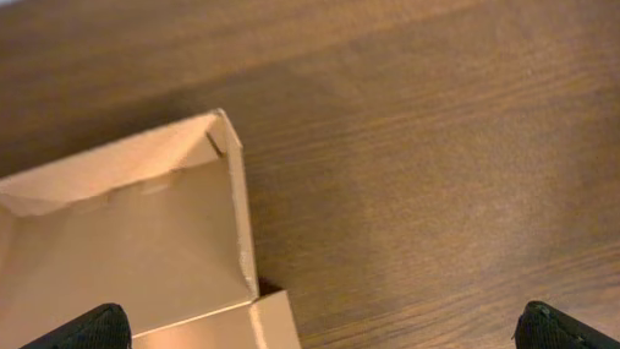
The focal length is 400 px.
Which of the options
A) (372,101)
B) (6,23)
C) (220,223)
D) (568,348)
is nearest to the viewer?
(568,348)

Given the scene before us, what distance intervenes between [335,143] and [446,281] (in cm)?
14.8

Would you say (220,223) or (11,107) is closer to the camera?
(220,223)

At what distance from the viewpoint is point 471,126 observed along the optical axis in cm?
33.9

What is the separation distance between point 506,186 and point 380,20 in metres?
0.188

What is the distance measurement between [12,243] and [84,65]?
178 millimetres

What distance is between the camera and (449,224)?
1.067ft

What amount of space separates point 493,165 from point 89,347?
0.322m

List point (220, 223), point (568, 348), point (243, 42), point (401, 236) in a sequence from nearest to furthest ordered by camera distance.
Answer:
point (568, 348) < point (220, 223) < point (401, 236) < point (243, 42)

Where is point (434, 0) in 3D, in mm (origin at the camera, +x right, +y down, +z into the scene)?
(116, -161, 366)

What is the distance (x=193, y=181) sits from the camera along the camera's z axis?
336 mm

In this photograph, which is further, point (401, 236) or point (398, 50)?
point (398, 50)

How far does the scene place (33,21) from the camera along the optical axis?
0.417 meters

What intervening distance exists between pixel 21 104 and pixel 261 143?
24.6cm

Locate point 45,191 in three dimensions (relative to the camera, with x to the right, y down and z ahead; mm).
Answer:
(-214, 14, 328)

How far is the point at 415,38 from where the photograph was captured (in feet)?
1.185

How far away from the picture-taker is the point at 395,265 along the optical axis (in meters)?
0.324

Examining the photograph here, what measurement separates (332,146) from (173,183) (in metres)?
0.140

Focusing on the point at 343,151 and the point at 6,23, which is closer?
the point at 343,151

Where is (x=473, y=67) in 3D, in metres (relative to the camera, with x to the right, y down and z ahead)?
(0.146, -0.095, 0.349)

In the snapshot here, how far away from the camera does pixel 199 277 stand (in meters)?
0.260

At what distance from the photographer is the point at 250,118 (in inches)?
14.39

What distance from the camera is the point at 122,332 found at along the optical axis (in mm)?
95
